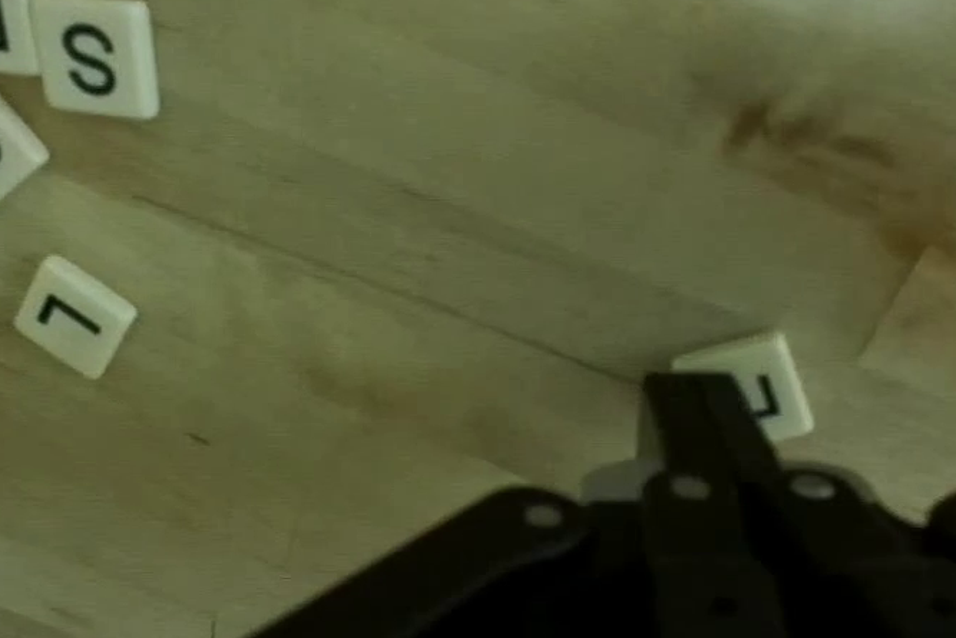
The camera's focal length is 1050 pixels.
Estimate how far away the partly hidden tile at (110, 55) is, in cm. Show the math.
Actual size: about 1.9 cm
Endpoints: (43, 55), (154, 55)
Apparent size = 154 - 43 = 111 px
Distance from the camera = focal length * actual size / apparent size = 1050 * 1.9 / 111 = 18.0 cm
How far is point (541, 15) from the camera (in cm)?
15.5
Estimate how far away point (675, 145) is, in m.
0.160
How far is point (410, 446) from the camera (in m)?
0.199
